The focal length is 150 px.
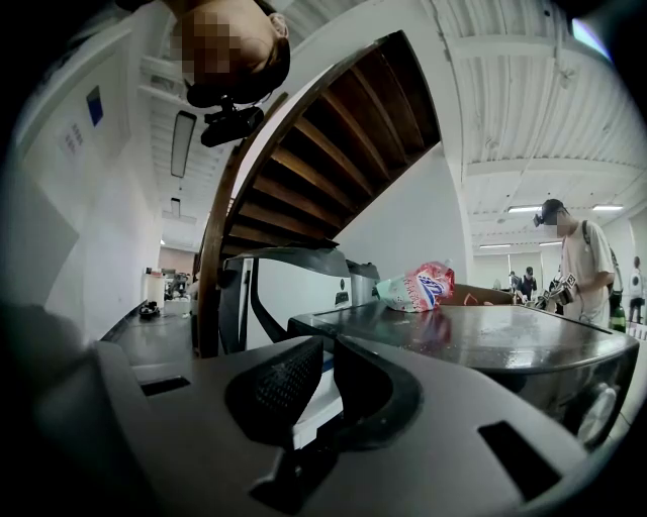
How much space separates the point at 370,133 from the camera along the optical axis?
1.229 meters

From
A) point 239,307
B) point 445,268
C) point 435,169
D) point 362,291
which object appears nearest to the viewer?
point 445,268

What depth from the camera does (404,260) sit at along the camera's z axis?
1578mm

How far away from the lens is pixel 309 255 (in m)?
0.642

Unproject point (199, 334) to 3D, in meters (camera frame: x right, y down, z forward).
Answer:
(-1.280, 0.799, 1.222)

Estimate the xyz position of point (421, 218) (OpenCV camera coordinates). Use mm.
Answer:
(1063, -425, 1503)

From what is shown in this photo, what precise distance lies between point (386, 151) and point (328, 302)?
5.603ft

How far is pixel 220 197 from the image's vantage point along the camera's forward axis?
4.686ft

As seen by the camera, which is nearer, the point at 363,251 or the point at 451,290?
the point at 451,290

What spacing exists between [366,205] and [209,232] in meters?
1.860

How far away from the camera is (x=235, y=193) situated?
1.548 m

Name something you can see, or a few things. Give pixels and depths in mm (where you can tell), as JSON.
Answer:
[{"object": "wooden staircase", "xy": [324, 151], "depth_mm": 1169}, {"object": "person", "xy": [576, 267]}]

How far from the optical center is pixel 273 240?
1.828m

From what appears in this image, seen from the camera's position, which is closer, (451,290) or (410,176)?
(451,290)

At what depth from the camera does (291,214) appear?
171.7cm

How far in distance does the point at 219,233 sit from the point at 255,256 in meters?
1.110

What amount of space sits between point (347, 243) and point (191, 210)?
465.2 cm

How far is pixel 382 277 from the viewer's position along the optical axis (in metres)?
1.713
